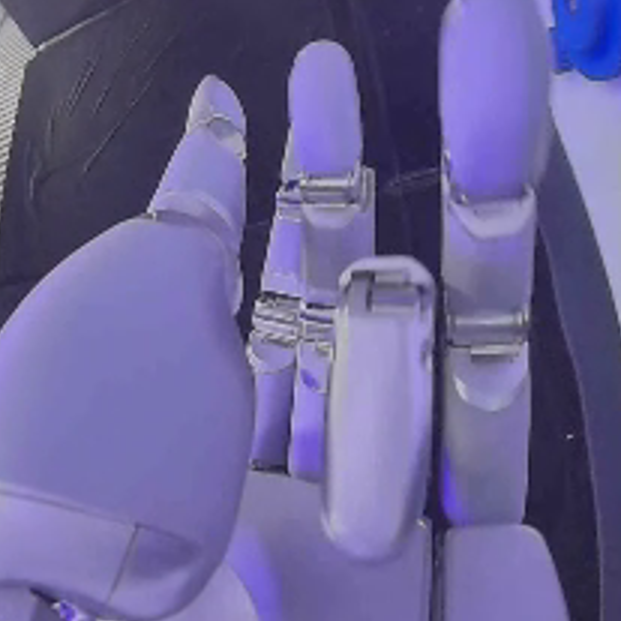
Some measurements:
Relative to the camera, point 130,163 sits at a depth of 911 mm.
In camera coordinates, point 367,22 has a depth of 869 mm.
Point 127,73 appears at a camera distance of 1001 mm.
